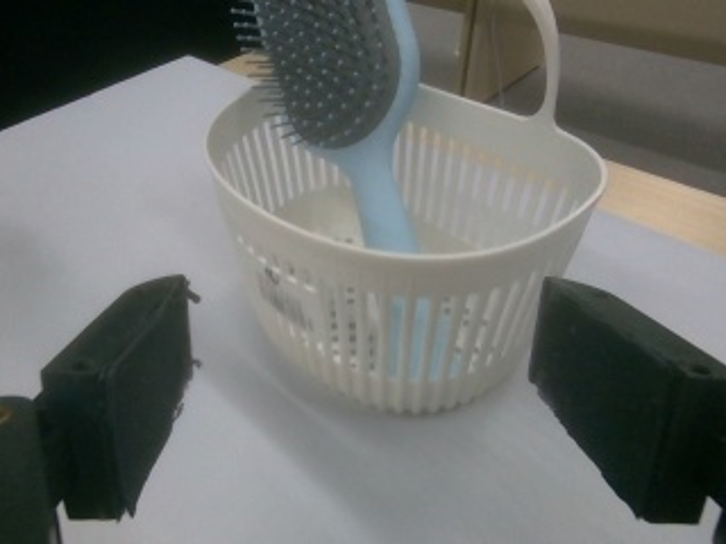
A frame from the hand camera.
What is the distance between the camera and the point at (x=577, y=48)? No need to be exact.

2214 millimeters.

What is the distance between the camera and the basket at (x=427, y=282)? No need to be exact.

155 millimeters.

What is the distance between the camera and the point at (x=105, y=109)? No need to be exact.

449 millimeters.

What is the distance between the camera and the hairbrush at (x=348, y=91)? No need to be exact.

205 millimeters.

